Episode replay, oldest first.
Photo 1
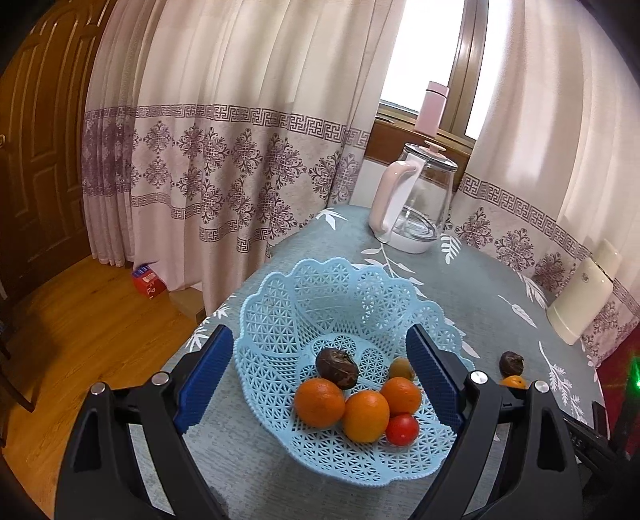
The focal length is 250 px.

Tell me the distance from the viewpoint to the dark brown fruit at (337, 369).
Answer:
177 mm
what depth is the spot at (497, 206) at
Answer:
519 mm
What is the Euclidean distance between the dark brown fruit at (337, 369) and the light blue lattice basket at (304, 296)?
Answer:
84 mm
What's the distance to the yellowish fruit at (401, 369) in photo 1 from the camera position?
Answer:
208 mm
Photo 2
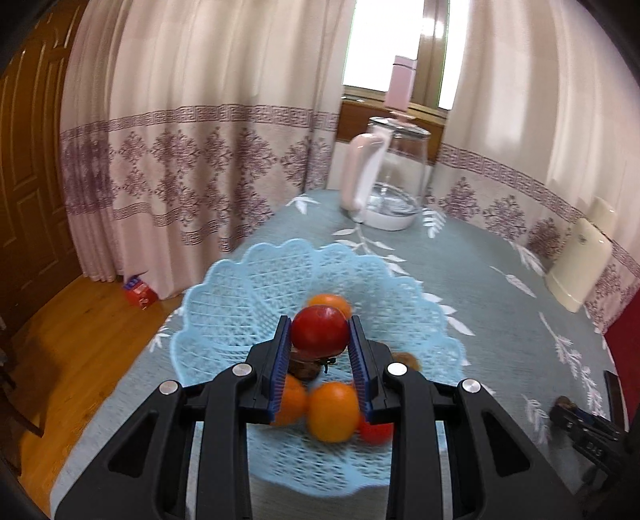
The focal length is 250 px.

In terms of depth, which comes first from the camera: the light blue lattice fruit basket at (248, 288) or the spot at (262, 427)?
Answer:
the spot at (262, 427)
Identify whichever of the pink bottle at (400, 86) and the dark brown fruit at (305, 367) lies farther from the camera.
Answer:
the pink bottle
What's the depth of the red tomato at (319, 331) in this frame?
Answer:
108 mm
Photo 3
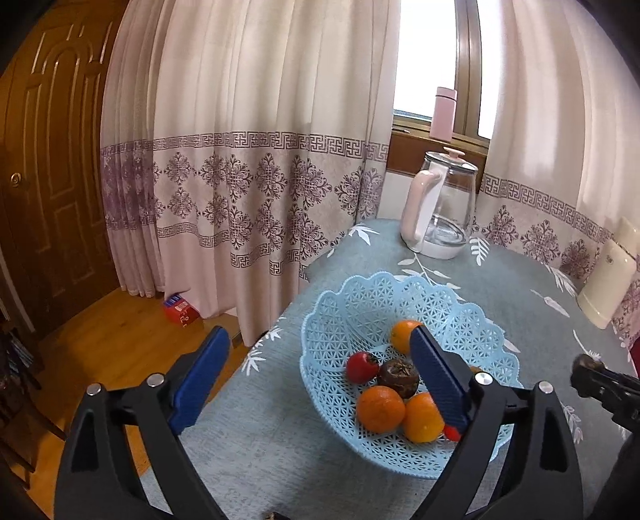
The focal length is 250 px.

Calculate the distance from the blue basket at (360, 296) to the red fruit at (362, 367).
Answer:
79 mm
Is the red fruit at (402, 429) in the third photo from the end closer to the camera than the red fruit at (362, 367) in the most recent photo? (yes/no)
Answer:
yes
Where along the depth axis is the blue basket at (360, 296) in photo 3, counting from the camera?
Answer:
253 mm
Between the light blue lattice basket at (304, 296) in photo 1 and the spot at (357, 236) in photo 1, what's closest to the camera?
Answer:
the light blue lattice basket at (304, 296) in photo 1
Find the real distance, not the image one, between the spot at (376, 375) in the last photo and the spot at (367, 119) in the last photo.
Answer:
593 mm
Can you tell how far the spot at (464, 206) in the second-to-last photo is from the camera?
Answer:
558 mm
